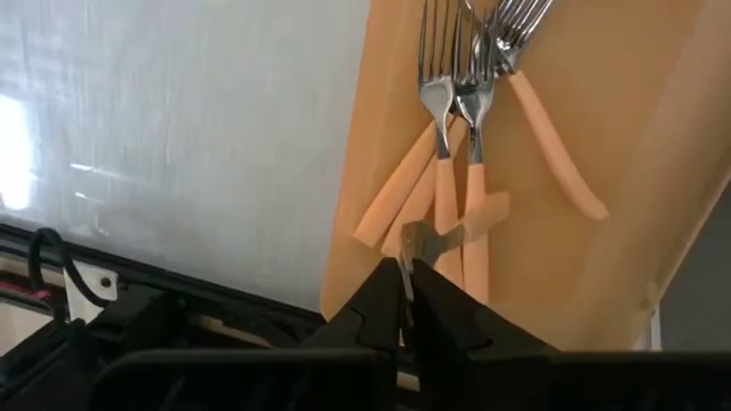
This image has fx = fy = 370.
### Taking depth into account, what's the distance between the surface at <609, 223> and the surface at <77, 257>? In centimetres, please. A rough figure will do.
Approximately 45 cm

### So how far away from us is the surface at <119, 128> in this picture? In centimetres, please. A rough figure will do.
Approximately 30 cm

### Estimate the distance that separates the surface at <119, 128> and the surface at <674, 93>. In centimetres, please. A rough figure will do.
Approximately 39 cm

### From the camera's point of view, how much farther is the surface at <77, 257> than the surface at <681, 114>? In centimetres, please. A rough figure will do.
Approximately 11 cm

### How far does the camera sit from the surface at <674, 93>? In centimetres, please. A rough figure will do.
Approximately 22 cm

